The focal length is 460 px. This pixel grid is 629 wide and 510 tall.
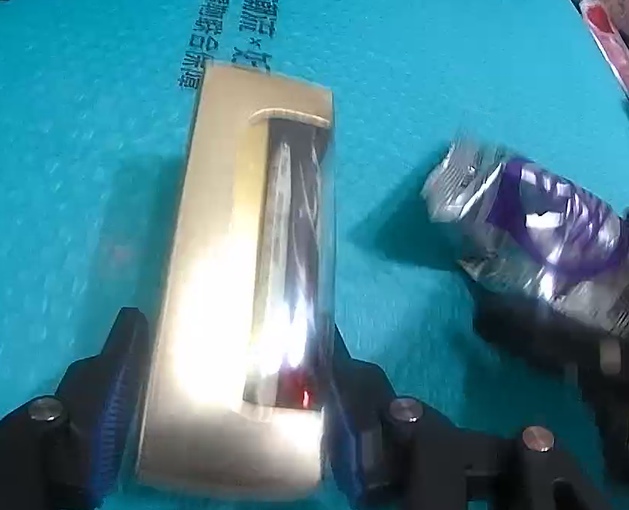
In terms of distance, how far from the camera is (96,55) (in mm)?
151

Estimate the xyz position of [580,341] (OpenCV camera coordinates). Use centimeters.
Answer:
(7.6, 2.6, 11.3)

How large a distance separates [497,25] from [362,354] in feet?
0.746

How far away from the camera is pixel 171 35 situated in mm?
166

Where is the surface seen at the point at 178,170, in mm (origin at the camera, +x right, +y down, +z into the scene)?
(-44, -28, 144)

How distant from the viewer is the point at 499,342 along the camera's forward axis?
0.484 ft

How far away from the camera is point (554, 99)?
0.770 feet

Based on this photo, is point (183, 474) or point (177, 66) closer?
point (183, 474)

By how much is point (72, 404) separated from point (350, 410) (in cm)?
5.2

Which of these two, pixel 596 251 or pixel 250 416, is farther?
pixel 596 251

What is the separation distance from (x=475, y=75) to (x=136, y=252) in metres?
0.188

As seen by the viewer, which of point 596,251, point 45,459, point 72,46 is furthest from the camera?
point 72,46

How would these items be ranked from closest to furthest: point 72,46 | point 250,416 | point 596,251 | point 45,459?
point 45,459, point 250,416, point 596,251, point 72,46

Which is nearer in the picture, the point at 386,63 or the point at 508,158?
the point at 508,158

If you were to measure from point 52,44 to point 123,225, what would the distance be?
0.088 metres

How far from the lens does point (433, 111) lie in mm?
194

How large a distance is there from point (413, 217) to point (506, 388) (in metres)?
0.072

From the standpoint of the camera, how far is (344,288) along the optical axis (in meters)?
0.147

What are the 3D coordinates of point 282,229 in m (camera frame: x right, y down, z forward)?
(-0.007, -0.006, 0.098)

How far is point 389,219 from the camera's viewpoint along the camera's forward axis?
162mm

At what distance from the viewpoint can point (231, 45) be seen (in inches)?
6.81

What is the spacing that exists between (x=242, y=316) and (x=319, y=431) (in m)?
0.028

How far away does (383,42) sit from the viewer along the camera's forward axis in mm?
203
